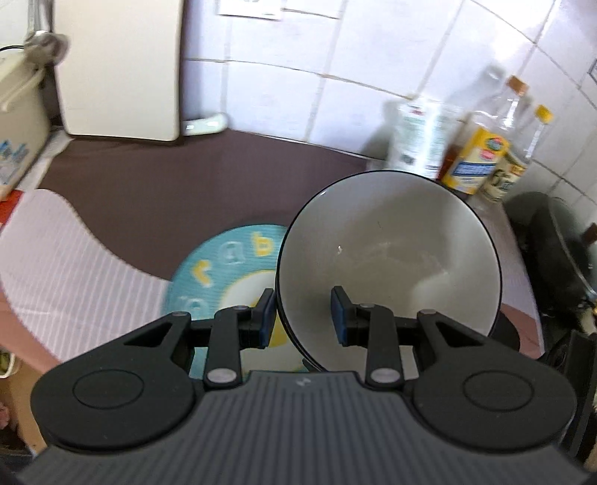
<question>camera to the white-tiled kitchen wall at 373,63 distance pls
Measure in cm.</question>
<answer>The white-tiled kitchen wall at 373,63 sits about 33.4 centimeters away.</answer>
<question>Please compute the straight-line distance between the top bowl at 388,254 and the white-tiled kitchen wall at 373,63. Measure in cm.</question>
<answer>About 30.3 centimeters.</answer>
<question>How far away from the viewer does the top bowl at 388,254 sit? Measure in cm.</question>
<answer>It's 17.7 centimeters away.</answer>
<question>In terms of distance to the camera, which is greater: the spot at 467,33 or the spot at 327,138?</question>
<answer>The spot at 327,138 is further away.</answer>
